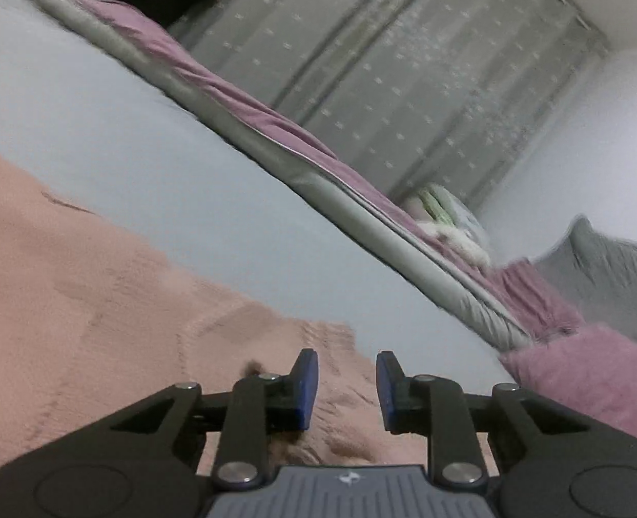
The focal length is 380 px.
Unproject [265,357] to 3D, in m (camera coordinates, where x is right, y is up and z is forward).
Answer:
(-0.034, -0.060, 0.229)

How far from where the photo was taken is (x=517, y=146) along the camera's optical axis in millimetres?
2318

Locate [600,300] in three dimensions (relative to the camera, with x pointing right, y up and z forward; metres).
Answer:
(1.012, -0.146, 1.090)

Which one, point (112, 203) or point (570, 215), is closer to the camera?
point (112, 203)

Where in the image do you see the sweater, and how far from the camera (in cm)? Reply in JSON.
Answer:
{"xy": [63, 283], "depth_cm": 14.2}

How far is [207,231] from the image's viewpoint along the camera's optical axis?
1.185 ft

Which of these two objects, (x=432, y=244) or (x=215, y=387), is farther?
(x=432, y=244)

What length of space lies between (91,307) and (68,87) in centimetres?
43.0

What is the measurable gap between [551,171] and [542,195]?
0.214 metres

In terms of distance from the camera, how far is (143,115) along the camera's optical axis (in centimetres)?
53.7

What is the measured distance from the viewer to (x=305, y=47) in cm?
204.6

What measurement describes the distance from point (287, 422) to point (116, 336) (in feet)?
0.319

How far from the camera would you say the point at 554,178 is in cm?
196.3

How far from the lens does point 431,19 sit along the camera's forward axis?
6.585ft

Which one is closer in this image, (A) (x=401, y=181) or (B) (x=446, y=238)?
(B) (x=446, y=238)

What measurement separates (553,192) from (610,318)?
1.155 meters

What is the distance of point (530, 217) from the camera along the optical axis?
1.966 m

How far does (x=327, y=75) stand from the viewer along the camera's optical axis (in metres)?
2.106
